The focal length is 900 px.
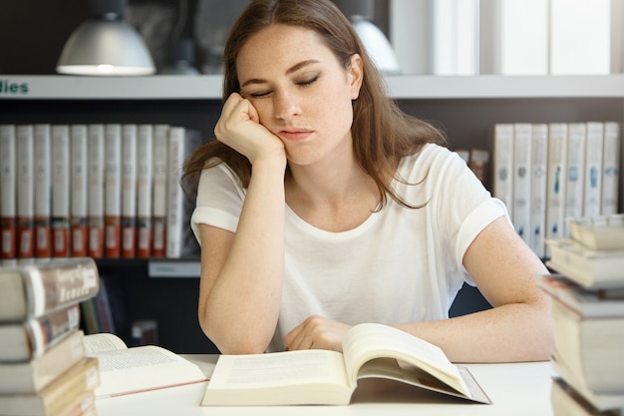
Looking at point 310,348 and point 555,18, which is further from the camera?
point 555,18

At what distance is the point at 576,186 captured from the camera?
2451 millimetres

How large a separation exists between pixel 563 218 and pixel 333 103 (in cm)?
109

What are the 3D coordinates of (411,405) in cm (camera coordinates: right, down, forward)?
(12, 24, 108)

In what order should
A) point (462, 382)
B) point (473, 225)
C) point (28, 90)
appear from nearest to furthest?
1. point (462, 382)
2. point (473, 225)
3. point (28, 90)

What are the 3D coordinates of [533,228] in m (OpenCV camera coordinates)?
(0.61, 0.06, 2.46)

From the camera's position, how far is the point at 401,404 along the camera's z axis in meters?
1.08

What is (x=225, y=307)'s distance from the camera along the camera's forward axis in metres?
1.49

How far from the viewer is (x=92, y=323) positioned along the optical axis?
8.59ft

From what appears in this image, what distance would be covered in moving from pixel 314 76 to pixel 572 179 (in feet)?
3.66

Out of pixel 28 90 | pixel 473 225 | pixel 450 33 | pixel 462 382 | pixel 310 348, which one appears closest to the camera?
pixel 462 382

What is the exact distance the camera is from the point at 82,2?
288 centimetres

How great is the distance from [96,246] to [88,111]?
0.48m

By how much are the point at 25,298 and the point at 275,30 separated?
0.94 m

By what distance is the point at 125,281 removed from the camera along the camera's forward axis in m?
2.84

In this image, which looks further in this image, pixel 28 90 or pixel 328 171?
pixel 28 90

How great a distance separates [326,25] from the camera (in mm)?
1660

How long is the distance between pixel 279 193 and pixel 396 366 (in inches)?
21.0

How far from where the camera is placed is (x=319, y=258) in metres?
1.72

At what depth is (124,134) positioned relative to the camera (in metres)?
2.53

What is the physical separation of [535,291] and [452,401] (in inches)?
17.0

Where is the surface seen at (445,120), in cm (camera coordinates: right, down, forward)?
(40, -27, 274)
